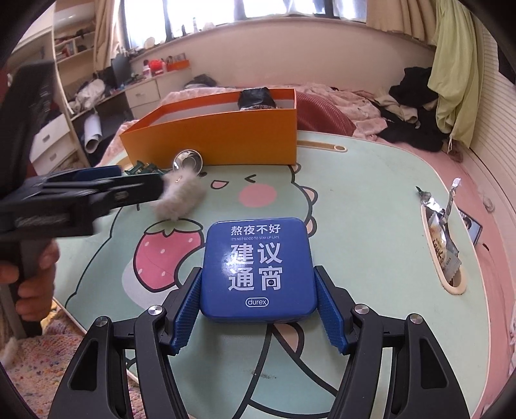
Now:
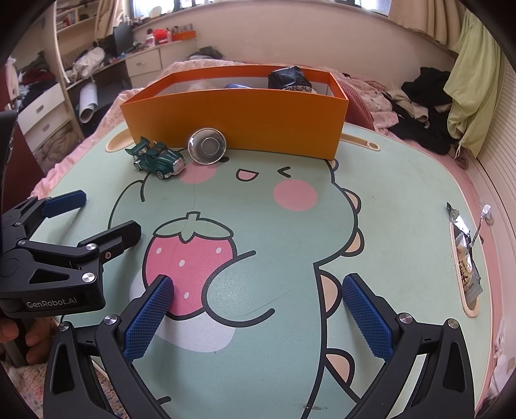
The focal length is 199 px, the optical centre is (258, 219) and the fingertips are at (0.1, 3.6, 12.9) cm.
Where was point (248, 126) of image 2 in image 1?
[219, 144]
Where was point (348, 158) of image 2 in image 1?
[310, 161]
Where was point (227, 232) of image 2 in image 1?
[198, 226]
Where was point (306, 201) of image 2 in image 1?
[266, 199]
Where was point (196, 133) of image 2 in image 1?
[179, 155]
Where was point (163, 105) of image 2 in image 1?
[155, 133]
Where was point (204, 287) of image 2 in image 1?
[177, 267]
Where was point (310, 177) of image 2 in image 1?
[272, 180]
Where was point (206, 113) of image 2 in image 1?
[187, 137]
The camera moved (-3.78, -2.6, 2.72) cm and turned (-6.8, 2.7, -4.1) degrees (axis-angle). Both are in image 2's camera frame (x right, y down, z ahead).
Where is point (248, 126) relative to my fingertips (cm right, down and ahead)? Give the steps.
Same point in image 1: (219, 144)
Lens distortion: small
Corrected for the turn = (219, 144) rotated by (6.8, -2.7, 4.1) degrees = (213, 112)
Parallax in x = 213 - 248 = -35 px
Pixels from centre = 213 - 258 = -45 px
Depth = (focal length · move right - pixels from centre · move ahead) / parallax = (199 · (-3.78) - (-45) · 2.72) / (-35) = (-752.22 - (-122.4)) / (-35) = -629.82 / (-35) = 18.0 cm
Right of the camera ≈ -1.0 cm
Down from the camera ≈ -9.1 cm
Offset = (right, down, depth) - fingertips = (-1.0, -9.1, 18.0) - (0.1, 3.6, 12.9) = (-1.1, -12.7, 5.1) cm
Between the fingers? no
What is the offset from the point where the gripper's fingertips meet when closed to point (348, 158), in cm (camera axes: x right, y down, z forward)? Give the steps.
Same point in image 1: (310, 161)
Lens distortion: too large to triangulate
Depth by eye ≈ 19.2 cm
Right of the camera ≈ 9.7 cm
Down from the camera ≈ -6.5 cm
Offset = (right, down, depth) - fingertips = (9.7, -6.5, 19.2) - (0.1, 3.6, 12.9) = (9.6, -10.1, 6.3) cm
Between the fingers? no
